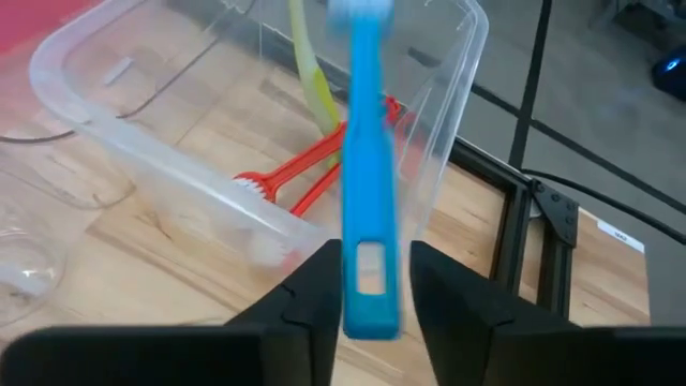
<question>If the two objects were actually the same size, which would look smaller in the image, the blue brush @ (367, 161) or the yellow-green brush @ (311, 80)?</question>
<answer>The yellow-green brush.</answer>
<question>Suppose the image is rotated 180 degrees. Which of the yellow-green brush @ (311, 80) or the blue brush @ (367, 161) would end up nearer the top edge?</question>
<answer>The blue brush.</answer>
